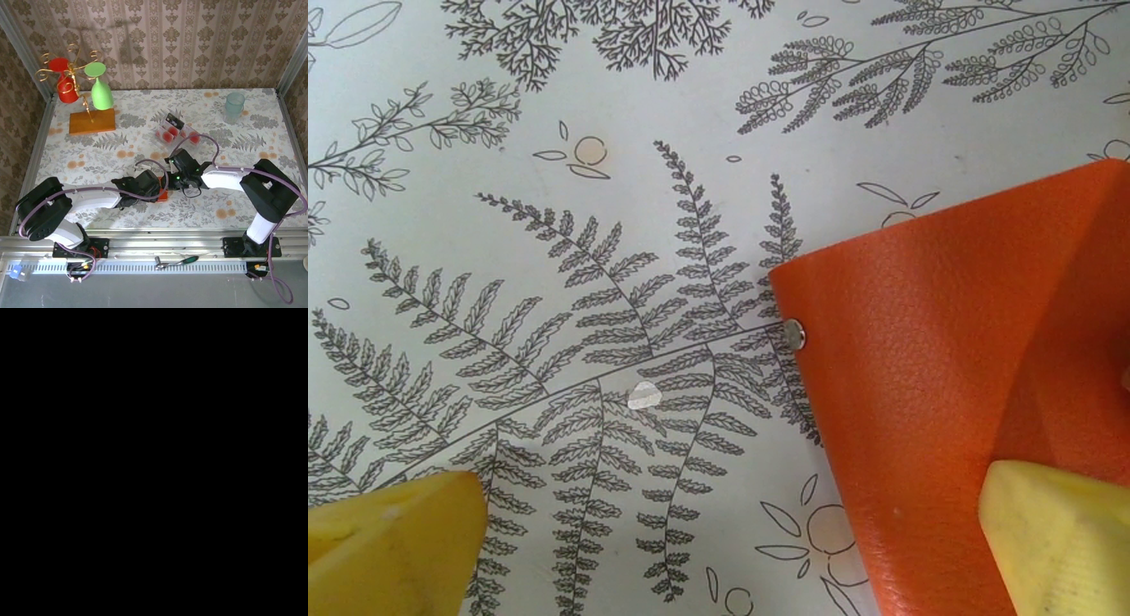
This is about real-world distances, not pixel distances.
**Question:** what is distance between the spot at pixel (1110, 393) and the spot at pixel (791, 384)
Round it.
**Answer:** about 6 centimetres

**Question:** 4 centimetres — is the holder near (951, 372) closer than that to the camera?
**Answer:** nope

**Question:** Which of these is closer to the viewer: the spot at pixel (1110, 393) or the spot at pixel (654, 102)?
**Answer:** the spot at pixel (1110, 393)

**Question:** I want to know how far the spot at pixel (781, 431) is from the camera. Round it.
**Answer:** about 11 centimetres

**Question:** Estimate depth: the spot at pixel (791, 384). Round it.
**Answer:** about 11 centimetres

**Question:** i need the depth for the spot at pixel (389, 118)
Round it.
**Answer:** about 12 centimetres

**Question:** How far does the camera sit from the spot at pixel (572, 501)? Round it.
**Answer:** about 11 centimetres

